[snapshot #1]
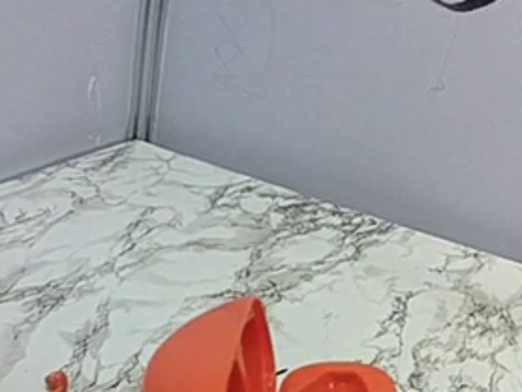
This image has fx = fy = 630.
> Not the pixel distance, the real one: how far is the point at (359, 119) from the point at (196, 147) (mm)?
around 279 mm
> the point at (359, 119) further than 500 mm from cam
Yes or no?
yes
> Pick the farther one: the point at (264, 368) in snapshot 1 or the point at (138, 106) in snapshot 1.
the point at (138, 106) in snapshot 1
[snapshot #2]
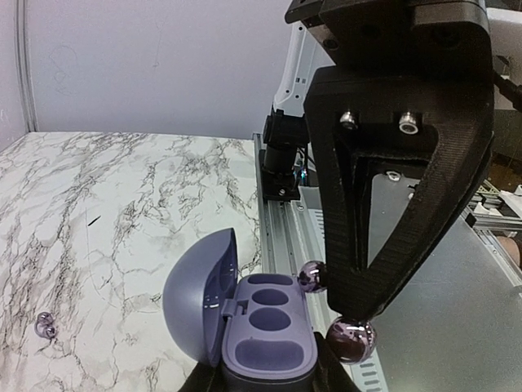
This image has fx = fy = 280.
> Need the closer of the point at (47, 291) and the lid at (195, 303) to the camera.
the lid at (195, 303)
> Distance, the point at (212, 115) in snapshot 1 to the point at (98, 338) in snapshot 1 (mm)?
around 515 mm
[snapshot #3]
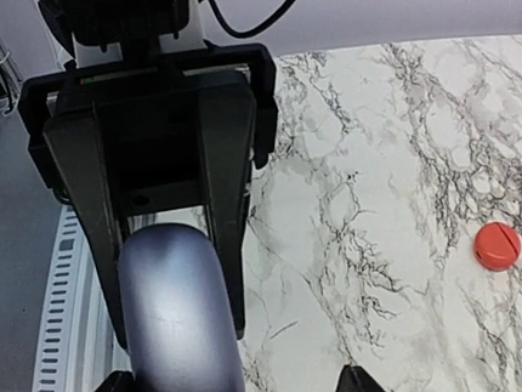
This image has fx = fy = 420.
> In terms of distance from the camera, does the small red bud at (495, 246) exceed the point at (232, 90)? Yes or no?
yes
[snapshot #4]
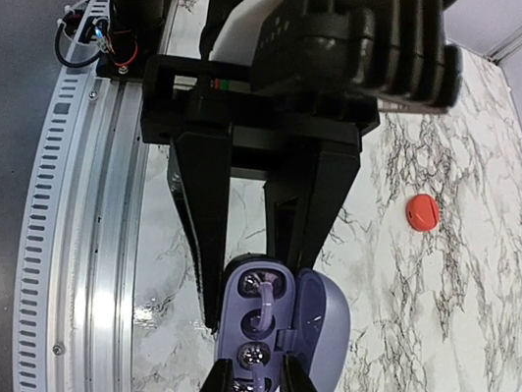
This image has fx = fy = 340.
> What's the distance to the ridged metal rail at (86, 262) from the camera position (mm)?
around 296 mm
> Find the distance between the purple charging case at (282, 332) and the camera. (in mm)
around 123 mm
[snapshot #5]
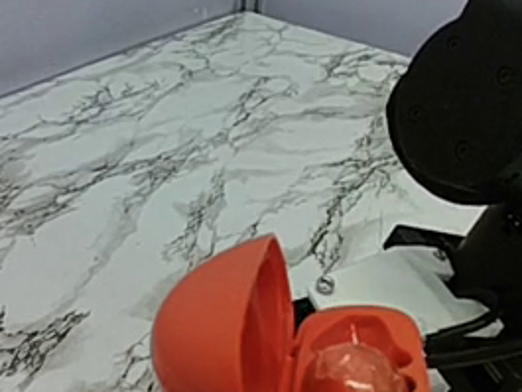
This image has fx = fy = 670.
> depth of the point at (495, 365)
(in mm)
around 253 mm
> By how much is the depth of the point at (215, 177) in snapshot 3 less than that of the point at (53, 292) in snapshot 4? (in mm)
149 mm
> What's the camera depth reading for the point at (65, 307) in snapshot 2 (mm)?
around 247 mm
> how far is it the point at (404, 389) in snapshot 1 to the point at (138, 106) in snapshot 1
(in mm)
around 672 mm
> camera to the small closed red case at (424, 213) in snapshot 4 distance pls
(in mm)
around 398 mm
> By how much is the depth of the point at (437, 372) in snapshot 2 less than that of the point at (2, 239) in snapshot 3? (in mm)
210 mm
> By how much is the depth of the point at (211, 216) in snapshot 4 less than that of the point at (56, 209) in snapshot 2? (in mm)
258 mm
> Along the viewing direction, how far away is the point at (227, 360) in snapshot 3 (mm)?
around 99 mm
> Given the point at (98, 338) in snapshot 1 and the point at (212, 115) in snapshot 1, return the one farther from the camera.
the point at (212, 115) in snapshot 1
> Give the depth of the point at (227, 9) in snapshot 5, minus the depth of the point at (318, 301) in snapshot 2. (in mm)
648 mm
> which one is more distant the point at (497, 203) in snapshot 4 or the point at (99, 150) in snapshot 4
the point at (497, 203) in snapshot 4
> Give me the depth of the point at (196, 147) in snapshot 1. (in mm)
around 986 mm
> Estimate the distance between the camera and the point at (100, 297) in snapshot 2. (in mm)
around 271 mm
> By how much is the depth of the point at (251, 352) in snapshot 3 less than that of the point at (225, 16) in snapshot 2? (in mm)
207 mm
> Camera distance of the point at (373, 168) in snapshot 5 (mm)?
around 579 mm
